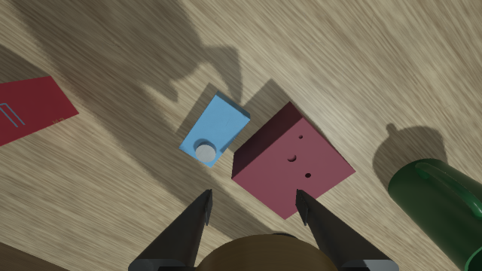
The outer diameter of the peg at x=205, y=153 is 2.5 centimeters.
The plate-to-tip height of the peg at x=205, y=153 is 0.9 centimeters.
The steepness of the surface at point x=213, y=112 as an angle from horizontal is 0°.
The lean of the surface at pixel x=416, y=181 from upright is 0°.
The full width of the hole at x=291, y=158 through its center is 1.0 centimeters.
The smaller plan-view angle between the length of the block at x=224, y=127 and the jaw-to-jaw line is 53°.
